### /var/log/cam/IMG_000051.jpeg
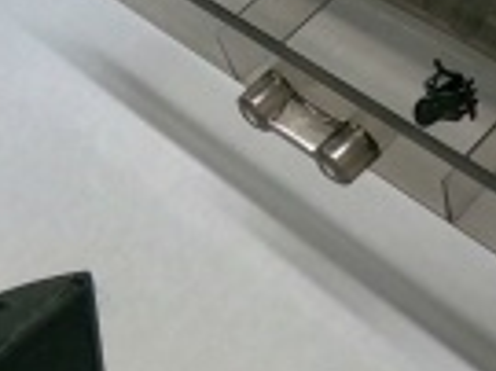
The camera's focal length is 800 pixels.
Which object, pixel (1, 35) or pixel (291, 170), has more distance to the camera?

pixel (1, 35)

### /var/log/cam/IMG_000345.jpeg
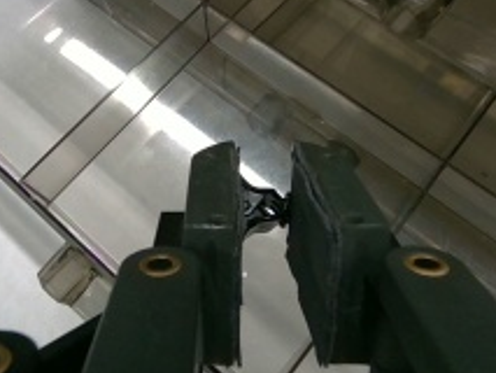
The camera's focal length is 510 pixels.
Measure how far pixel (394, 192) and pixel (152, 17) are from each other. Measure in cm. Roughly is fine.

roughly 10 cm

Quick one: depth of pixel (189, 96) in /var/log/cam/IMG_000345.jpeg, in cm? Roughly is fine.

roughly 18 cm

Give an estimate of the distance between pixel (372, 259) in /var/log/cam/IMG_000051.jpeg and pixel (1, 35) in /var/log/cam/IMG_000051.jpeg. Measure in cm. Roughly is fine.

roughly 16 cm

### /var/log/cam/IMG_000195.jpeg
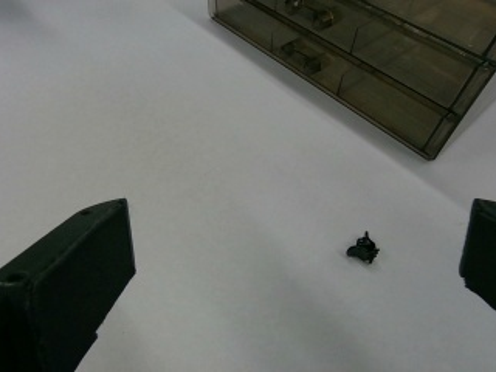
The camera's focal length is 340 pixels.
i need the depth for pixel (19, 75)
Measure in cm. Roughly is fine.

roughly 27 cm

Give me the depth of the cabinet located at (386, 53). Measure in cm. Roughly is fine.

roughly 20 cm

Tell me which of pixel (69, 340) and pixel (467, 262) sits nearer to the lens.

pixel (69, 340)

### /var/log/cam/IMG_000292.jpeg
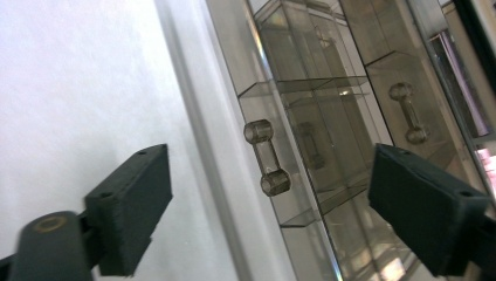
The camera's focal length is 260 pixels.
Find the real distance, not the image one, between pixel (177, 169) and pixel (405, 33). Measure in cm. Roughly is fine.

roughly 14 cm

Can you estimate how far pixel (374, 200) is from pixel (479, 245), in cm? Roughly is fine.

roughly 3 cm

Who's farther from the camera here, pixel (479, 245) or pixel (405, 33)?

pixel (405, 33)

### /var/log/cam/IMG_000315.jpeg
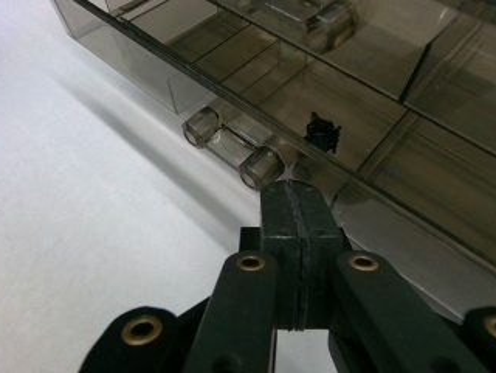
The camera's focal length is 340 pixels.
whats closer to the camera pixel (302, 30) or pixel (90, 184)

pixel (302, 30)

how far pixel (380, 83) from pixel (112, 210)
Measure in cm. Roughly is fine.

roughly 13 cm

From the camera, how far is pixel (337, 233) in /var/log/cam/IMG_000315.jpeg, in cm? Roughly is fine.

roughly 8 cm

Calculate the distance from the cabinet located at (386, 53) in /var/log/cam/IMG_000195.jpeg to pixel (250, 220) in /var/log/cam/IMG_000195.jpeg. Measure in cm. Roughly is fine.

roughly 13 cm

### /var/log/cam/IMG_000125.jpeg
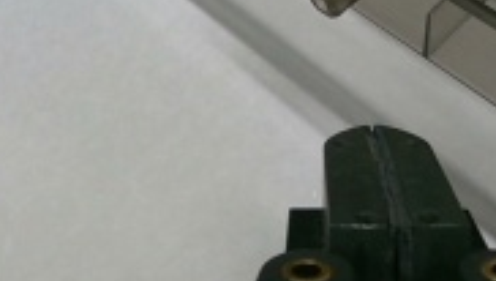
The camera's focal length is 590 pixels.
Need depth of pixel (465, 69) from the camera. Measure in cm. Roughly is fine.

roughly 13 cm

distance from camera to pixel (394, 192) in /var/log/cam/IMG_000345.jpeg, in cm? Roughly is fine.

roughly 15 cm

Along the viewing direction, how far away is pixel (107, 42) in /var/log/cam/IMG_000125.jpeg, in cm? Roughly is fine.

roughly 21 cm

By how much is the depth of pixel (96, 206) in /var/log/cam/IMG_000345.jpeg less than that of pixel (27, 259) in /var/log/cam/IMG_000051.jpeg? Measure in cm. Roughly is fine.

7 cm

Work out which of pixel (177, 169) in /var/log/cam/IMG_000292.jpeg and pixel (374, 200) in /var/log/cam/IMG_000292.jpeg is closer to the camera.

pixel (374, 200) in /var/log/cam/IMG_000292.jpeg

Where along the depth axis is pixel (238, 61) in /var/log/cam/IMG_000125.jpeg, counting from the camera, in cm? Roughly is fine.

roughly 19 cm

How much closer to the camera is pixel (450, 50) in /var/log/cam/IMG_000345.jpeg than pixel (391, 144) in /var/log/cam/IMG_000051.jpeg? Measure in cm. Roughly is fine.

6 cm

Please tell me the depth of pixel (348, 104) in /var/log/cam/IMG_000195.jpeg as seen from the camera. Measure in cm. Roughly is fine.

roughly 24 cm

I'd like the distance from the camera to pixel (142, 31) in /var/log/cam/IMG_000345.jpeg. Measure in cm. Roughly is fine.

roughly 18 cm

